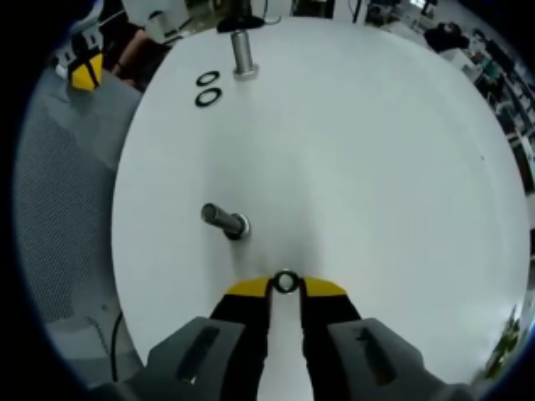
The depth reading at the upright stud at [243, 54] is 150 millimetres.
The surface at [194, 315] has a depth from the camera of 116 millimetres.
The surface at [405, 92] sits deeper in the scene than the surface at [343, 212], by 48 millimetres.
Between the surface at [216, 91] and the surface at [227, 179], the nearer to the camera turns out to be the surface at [227, 179].
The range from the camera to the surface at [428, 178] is 146 millimetres.
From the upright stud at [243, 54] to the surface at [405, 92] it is 248 millimetres.
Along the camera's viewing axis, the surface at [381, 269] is 125 millimetres out.
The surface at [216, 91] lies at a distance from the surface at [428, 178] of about 271 millimetres.
